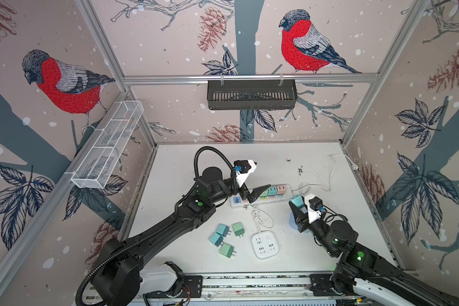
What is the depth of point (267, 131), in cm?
122.9
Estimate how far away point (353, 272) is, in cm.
54.7
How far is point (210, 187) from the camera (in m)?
0.560
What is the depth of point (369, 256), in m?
0.559
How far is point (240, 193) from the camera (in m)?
0.669
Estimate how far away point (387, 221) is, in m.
0.923
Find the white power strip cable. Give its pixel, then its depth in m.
(355, 167), 1.144 m
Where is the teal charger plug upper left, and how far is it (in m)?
(223, 229), 0.865 m
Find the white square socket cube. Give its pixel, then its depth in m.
(265, 243), 0.824 m
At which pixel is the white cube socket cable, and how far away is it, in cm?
(262, 218), 92.3 cm
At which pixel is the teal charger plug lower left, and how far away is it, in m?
(216, 239), 0.838 m
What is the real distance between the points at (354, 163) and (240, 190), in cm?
84.8
